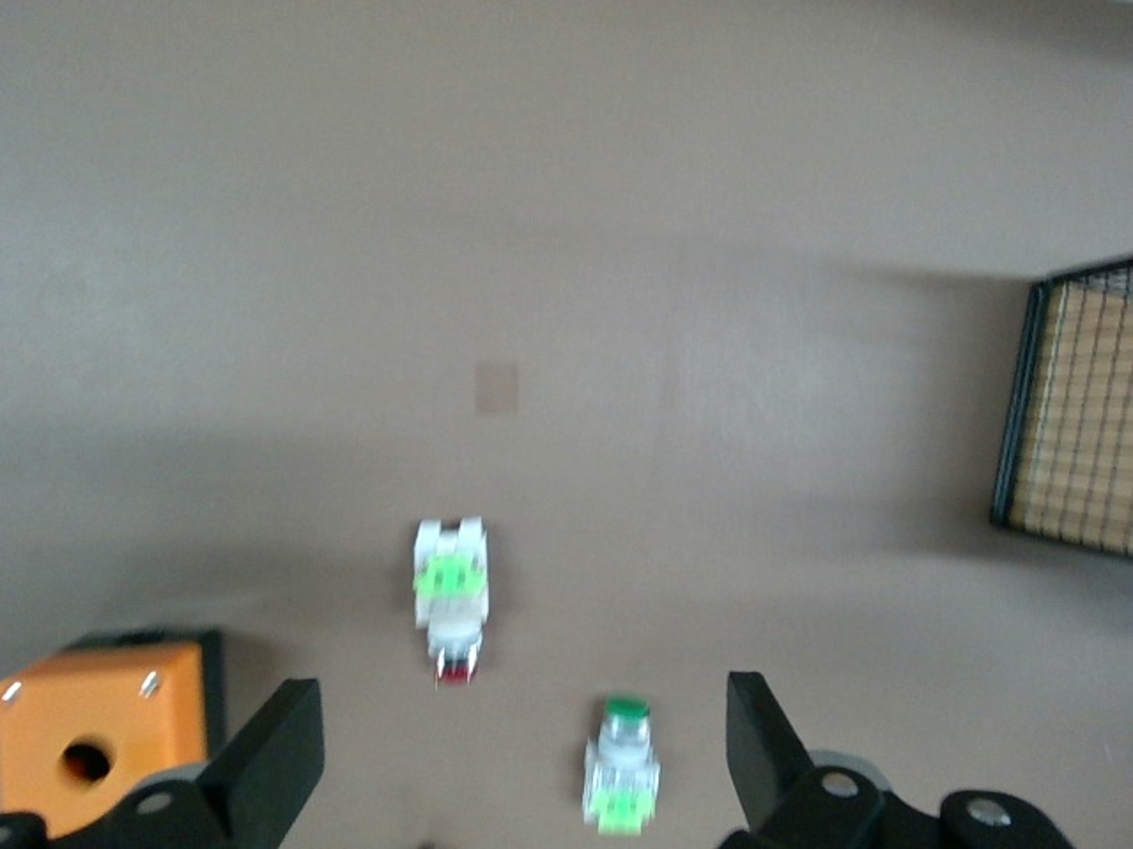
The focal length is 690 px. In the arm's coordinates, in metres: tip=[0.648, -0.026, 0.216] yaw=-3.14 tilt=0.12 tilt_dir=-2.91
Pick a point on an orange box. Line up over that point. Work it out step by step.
Orange box: at (92, 717)
Spot straight below the gripper: (506, 521)
Offset right in the picture ≈ -0.184 m
Offset up in the picture ≈ -0.068 m
Picture right, in the arm's axes = (cos(yaw), sin(yaw)) = (cos(-3.14), sin(-3.14)) = (-1.000, -0.002)
Picture up, in the arm's axes = (-sin(yaw), cos(yaw)) = (0.002, -1.000)
Move = offset right · picture right + offset up · picture up = -0.184 · (-1.000, -0.002) + (-0.068) · (0.002, -1.000) = (0.184, 0.068) m
Target = tip + move = (0.648, -0.026) + (0.184, 0.068) = (0.832, 0.042) m
Length of the move = √(0.184² + 0.068²) = 0.196 m
Lined up already (within 0.02 m)? 0.196 ≥ 0.02, so no
